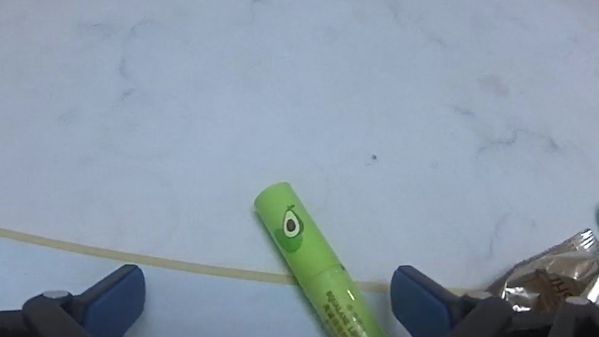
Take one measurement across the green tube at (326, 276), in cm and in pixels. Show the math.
Physical size ~ 1.7 cm
Opposite edges: (303, 291), (343, 266)
Size in pixels = sqrt((343 - 303)**2 + (291 - 266)**2) = 47 px
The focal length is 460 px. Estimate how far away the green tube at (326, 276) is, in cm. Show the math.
Distance = focal length * physical size / size in pixels = 460 * 1.7 / 47 = 16.6 cm
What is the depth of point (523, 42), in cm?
28.0
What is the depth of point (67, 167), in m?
0.193
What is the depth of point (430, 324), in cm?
12.0
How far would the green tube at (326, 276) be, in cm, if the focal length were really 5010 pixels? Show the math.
Distance = focal length * physical size / size in pixels = 5010 * 1.7 / 47 = 181.2 cm
